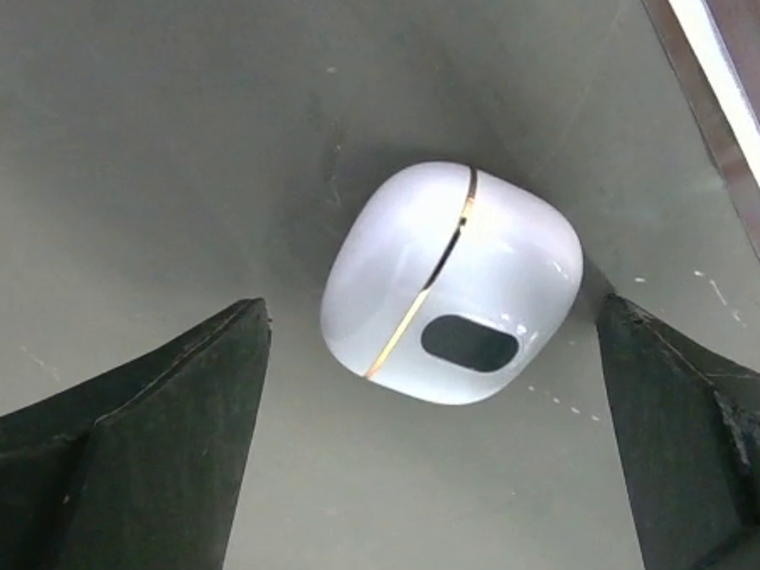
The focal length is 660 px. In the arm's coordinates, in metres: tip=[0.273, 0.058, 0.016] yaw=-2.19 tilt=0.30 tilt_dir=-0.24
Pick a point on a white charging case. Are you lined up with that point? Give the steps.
White charging case: at (457, 272)
Where the gripper would land: (430, 316)
Error right in the picture ≈ 0.008 m
Error up in the picture ≈ 0.027 m
Picture right, in the arm's axes = (cos(yaw), sin(yaw)) = (cos(-2.19), sin(-2.19)) = (-0.580, -0.814)
Picture up, in the arm's axes = (-sin(yaw), cos(yaw)) = (0.814, -0.580)
Move = error right × picture right + error up × picture up = 0.008 × (-0.580, -0.814) + 0.027 × (0.814, -0.580) = (0.017, -0.022) m
Target = tip + move = (0.273, 0.058) + (0.017, -0.022) = (0.290, 0.036) m
Distance to move = √(0.017² + (-0.022)²) = 0.028 m
Lined up (within 0.02 m)? 0.028 ≥ 0.02, so no
